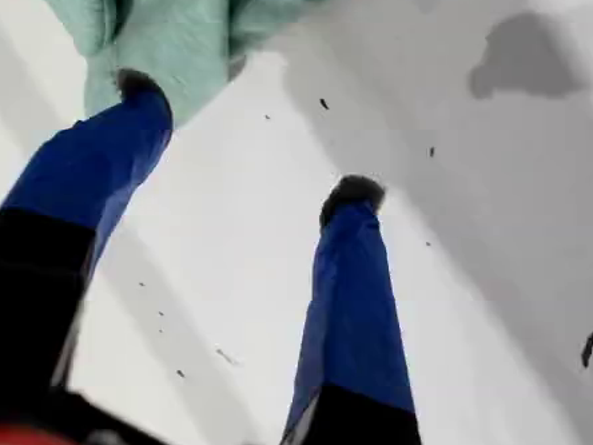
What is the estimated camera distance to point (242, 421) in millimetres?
315

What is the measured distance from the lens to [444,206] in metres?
0.21

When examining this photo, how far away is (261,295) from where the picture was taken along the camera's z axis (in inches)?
10.73

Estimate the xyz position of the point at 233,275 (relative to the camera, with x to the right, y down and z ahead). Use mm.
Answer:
(-27, 23, 278)

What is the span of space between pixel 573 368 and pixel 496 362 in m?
0.03

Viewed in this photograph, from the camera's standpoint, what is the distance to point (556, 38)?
0.17 meters

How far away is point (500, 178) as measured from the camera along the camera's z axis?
0.19m

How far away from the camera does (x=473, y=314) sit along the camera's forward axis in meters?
0.22

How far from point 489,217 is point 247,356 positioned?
0.453 ft

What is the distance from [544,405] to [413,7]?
13.6cm

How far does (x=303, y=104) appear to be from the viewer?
0.23 metres

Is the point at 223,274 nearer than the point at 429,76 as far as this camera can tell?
No

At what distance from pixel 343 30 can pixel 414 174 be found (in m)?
0.05

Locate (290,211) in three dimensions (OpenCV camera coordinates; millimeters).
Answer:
(-2, -4, 246)

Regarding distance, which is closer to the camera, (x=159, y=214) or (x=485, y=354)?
(x=485, y=354)

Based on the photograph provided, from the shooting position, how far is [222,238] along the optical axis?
273 millimetres

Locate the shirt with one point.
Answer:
[184,6]

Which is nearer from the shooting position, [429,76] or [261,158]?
[429,76]
